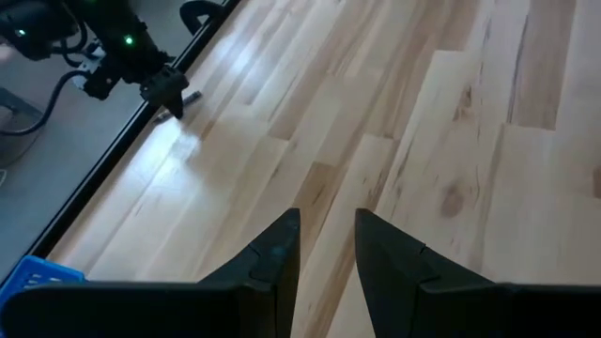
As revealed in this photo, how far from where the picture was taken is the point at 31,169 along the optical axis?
7.166 feet

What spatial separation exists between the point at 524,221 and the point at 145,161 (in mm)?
476

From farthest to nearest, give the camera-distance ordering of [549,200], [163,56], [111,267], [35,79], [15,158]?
[35,79] > [15,158] > [163,56] > [111,267] > [549,200]

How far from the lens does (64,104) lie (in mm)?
2534

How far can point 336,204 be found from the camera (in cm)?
32.1

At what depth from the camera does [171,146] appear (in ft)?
1.499

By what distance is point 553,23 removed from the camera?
34.7cm

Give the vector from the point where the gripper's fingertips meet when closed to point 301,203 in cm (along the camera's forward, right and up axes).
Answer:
(22.5, -1.1, -1.6)

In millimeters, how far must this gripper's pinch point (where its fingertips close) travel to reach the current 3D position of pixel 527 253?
223

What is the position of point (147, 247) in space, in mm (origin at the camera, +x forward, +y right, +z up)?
(374, -191, -94)

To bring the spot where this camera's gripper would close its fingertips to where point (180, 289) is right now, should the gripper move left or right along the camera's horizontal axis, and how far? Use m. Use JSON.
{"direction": "left", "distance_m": 0.023}

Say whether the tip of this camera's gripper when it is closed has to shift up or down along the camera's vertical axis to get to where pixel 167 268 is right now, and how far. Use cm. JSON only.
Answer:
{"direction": "down", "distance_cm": 9.4}

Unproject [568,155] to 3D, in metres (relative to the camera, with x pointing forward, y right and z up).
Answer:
(0.270, 0.239, 0.014)

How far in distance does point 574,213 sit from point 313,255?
0.225 meters

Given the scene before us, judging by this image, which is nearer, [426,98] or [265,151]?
[426,98]

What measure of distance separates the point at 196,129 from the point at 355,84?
241mm

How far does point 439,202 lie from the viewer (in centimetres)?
28.7

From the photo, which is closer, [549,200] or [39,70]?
[549,200]

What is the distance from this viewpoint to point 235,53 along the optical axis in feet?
1.734

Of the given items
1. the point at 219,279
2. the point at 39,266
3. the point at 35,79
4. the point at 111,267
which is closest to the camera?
the point at 219,279

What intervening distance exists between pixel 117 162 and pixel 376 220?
1.637 feet

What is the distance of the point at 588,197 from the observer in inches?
9.81

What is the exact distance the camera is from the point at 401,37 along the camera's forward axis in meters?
0.416

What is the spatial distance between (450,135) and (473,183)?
5.9 cm

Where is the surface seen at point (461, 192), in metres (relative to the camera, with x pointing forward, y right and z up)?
(0.285, 0.150, -0.019)

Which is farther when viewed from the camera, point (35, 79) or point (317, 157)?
point (35, 79)

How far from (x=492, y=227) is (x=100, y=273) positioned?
17.39 inches
